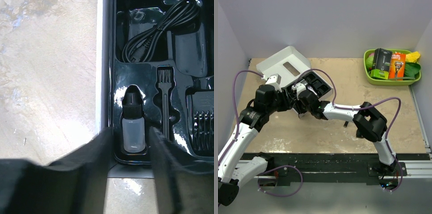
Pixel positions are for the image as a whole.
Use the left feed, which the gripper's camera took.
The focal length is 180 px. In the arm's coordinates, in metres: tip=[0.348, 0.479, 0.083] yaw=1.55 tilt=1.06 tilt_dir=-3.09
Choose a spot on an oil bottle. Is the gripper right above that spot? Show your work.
Oil bottle: pixel (133, 129)
Where the gripper would land: (131, 131)
Offset right in the image ≈ 0.002 m
Offset up in the image ≈ 0.002 m
Image right, in the arm's axes = (cos(yaw), sin(yaw)) = (cos(1.55), sin(1.55)) = (0.021, 1.000)
Image up, in the arm's axes = (-sin(yaw), cos(yaw)) = (-1.000, 0.021)
Move = offset right × image right + offset up × image up = 0.002 × (0.021, 1.000) + 0.002 × (-1.000, 0.021) = (-0.002, 0.002) m
New position = tip + move = (0.348, 0.479) + (-0.002, 0.002) = (0.346, 0.481) m
Distance to move = √((-0.002)² + 0.002²) = 0.003 m
Lined up (within 0.02 m)? 0.003 < 0.02, so yes
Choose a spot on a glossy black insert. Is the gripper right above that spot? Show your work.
Glossy black insert: pixel (182, 85)
Where the gripper would land: (131, 131)
Offset right in the image ≈ 0.047 m
Offset up in the image ≈ 0.042 m
Image right, in the arm's axes = (cos(yaw), sin(yaw)) = (cos(1.55), sin(1.55)) = (0.021, 1.000)
Image up, in the arm's axes = (-sin(yaw), cos(yaw)) = (-1.000, 0.021)
Move = offset right × image right + offset up × image up = 0.047 × (0.021, 1.000) + 0.042 × (-1.000, 0.021) = (-0.041, 0.048) m
New position = tip + move = (0.348, 0.479) + (-0.041, 0.048) = (0.307, 0.527) m
Distance to move = √((-0.041)² + 0.048²) = 0.063 m
Lined up (within 0.02 m)? 0.063 ≥ 0.02, so no
